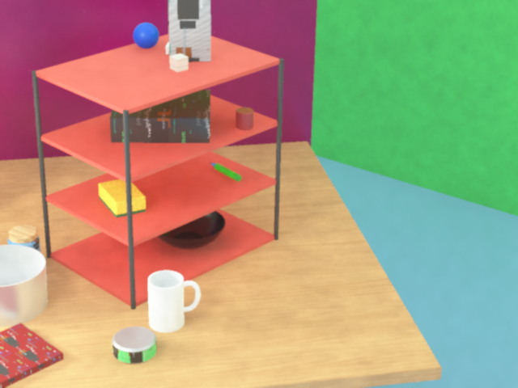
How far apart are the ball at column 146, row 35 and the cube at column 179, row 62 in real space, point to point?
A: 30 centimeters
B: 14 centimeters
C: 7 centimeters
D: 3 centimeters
B
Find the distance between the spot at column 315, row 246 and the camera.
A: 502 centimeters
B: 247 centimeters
B
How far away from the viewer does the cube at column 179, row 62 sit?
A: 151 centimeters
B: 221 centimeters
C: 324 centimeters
B
